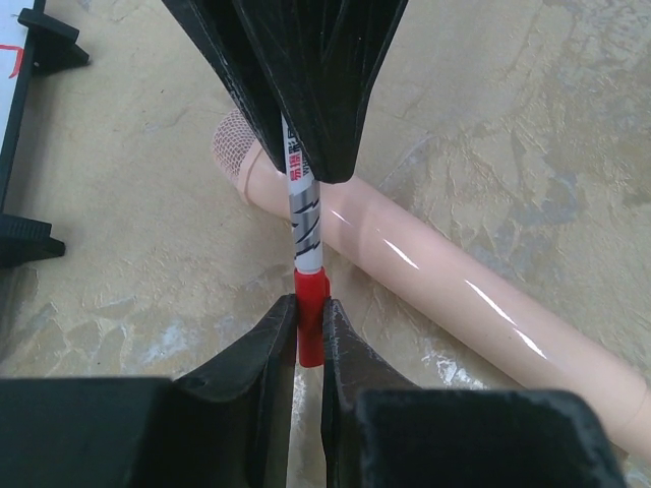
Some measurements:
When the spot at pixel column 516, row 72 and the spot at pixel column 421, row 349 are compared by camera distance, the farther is the spot at pixel column 516, row 72.
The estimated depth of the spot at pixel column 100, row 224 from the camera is 22.2 centimeters.
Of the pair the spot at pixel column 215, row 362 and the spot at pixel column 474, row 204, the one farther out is the spot at pixel column 474, row 204.
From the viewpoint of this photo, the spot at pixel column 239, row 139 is 18.5 centimeters away.
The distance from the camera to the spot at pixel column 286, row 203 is 18.6 centimeters.
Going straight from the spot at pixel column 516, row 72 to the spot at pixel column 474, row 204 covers 10.5 centimeters.
